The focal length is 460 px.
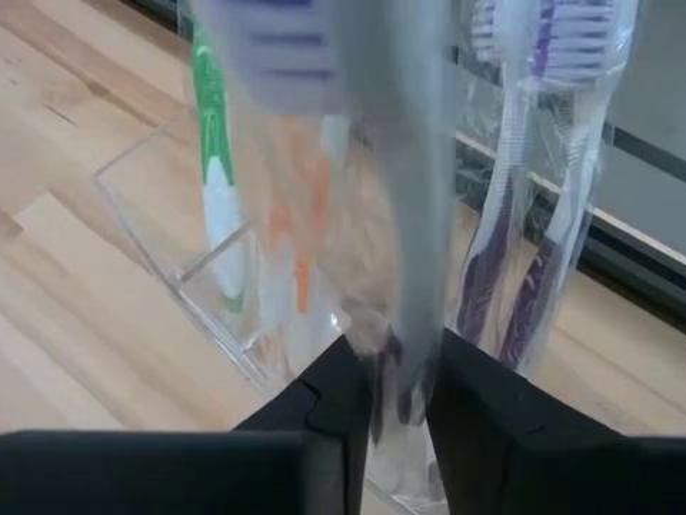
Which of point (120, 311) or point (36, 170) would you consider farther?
point (36, 170)

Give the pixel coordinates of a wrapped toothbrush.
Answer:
(393, 170)

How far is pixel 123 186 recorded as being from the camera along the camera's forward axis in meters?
0.261

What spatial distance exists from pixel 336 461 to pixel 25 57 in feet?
1.214

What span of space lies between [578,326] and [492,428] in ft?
0.576

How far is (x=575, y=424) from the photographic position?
62 millimetres

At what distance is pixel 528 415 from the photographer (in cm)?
6.3

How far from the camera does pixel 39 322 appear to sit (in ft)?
0.746

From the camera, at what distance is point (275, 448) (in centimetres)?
3.5

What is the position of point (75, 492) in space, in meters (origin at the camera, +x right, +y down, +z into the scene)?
(-0.021, 0.019, 0.037)

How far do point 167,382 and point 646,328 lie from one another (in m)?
0.224

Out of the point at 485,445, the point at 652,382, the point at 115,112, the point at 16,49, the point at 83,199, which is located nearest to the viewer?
the point at 485,445

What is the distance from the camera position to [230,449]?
3.5 cm

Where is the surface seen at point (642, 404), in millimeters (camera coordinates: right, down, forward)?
(132, 65, 197)

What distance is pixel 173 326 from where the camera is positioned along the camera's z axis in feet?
0.733

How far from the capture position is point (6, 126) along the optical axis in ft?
0.937

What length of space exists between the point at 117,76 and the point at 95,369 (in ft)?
0.624

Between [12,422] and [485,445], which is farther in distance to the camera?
[12,422]
